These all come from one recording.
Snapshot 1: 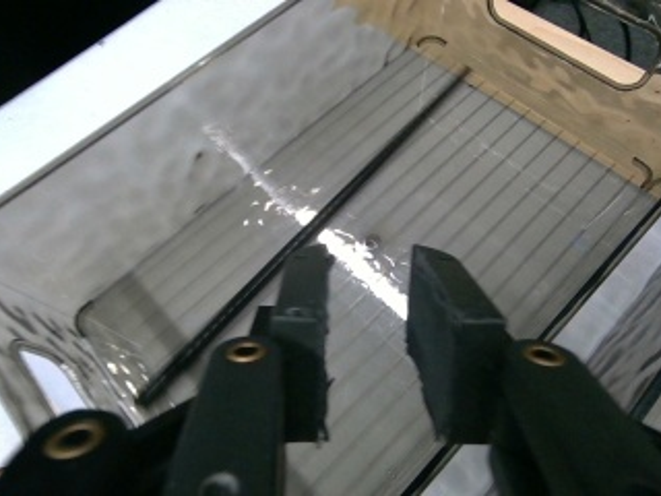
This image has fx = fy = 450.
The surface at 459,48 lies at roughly ten inches from the camera.
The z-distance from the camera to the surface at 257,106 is eight inches.
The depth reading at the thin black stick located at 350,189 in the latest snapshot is nine inches.
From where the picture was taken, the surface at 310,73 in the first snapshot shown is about nine inches away.
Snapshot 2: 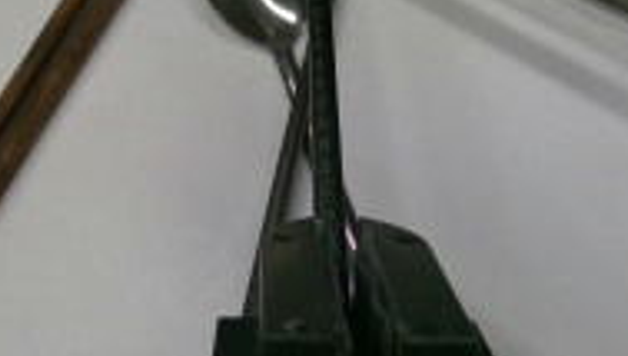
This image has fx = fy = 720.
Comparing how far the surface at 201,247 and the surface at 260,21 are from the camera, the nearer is the surface at 201,247.
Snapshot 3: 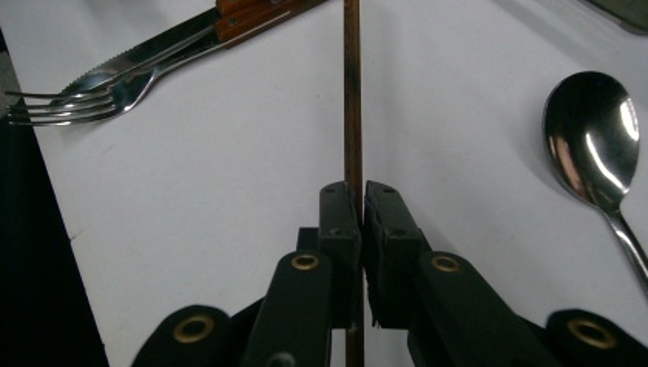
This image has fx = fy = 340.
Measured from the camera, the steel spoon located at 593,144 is five inches away.
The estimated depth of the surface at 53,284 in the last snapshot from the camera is six inches.
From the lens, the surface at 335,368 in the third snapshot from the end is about eight inches away.
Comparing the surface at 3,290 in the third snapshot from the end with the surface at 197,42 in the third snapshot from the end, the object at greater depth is the surface at 197,42 in the third snapshot from the end.
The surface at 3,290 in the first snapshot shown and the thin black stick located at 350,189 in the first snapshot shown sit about six inches from each other.
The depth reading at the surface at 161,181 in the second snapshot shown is seven inches.
